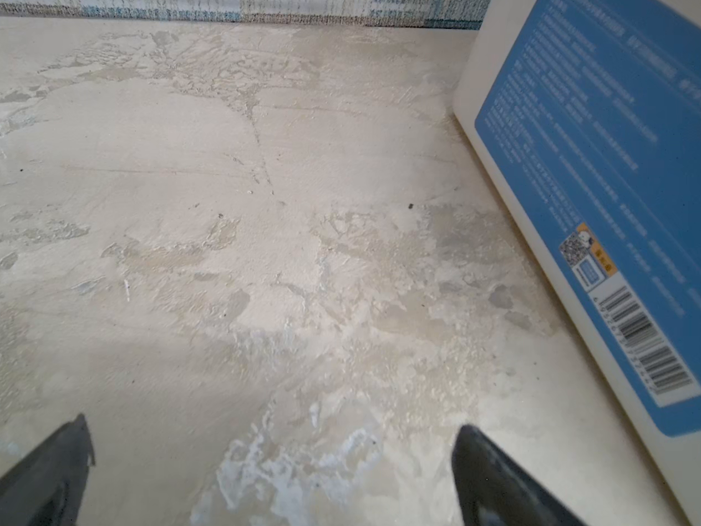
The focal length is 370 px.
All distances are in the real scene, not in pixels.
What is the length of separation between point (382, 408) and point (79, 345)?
0.138 m

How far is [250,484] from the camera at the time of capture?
14.5cm

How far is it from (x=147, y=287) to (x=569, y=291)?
0.690ft

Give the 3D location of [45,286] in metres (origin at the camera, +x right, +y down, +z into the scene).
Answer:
(-0.150, 0.012, 0.157)

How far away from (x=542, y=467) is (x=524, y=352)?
0.047 metres

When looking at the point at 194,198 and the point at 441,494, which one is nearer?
the point at 441,494

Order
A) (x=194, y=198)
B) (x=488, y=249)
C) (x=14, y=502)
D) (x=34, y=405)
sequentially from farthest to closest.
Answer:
(x=488, y=249)
(x=194, y=198)
(x=34, y=405)
(x=14, y=502)

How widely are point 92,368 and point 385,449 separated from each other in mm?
129

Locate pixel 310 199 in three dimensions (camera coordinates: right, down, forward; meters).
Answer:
(-0.027, -0.037, 0.227)

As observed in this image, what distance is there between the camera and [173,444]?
143 mm

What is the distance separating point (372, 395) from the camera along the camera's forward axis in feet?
0.576

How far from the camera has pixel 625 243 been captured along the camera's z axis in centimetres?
18.4

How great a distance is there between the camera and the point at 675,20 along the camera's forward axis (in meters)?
0.155

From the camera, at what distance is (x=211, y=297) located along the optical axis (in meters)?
0.178

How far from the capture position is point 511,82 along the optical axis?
9.19 inches

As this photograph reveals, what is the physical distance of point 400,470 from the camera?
0.164 metres

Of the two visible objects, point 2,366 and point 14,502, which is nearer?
point 14,502

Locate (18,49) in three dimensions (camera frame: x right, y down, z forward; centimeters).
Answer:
(-26.5, -16.0, 24.0)

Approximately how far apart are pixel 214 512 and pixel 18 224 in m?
0.169

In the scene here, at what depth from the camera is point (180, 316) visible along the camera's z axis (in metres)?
0.169

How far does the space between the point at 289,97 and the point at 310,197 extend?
0.316ft

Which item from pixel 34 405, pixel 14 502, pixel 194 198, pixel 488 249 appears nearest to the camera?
pixel 14 502
